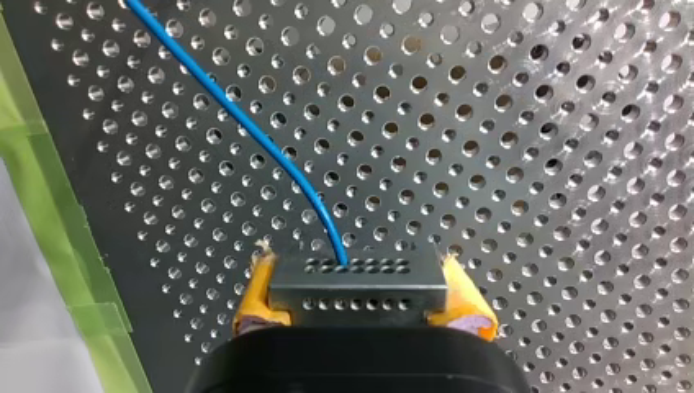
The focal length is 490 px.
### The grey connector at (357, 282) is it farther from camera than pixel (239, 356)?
Yes

